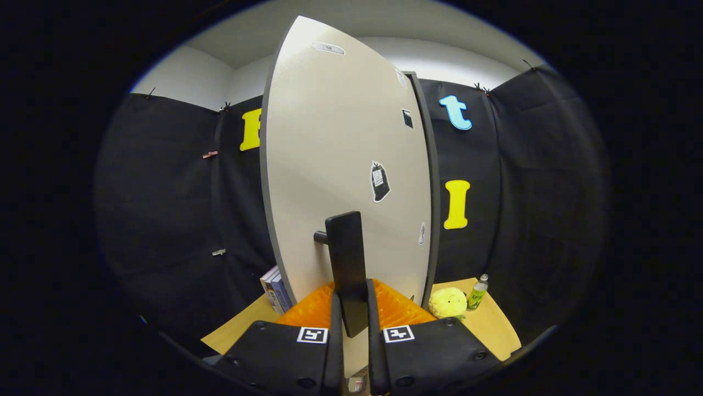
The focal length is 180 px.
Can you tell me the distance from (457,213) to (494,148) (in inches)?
6.00

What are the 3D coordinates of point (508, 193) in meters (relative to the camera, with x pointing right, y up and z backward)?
(0.256, 0.023, -0.223)

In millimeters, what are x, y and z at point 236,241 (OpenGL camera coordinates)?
(-293, -101, -364)

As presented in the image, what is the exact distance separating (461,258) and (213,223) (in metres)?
0.589

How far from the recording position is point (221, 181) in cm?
37.0

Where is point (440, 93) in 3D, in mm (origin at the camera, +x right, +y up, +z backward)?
(149, 227, -234)

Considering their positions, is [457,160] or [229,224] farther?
[229,224]

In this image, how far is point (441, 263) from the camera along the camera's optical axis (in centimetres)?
27.1

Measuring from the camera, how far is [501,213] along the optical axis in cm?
23.4

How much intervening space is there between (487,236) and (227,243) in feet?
1.895

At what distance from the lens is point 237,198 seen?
0.353 m

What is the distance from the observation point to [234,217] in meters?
0.359

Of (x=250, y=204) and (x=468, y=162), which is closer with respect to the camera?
(x=468, y=162)

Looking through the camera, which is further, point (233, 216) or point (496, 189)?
point (233, 216)

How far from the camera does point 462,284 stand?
8.94 inches

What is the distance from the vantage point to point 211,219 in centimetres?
37.8

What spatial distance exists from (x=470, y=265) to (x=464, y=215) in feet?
0.362

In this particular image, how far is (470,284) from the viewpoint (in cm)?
22.2

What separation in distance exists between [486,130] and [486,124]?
0.053 ft

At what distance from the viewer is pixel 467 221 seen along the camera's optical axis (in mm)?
257

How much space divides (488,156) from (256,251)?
1.720 feet
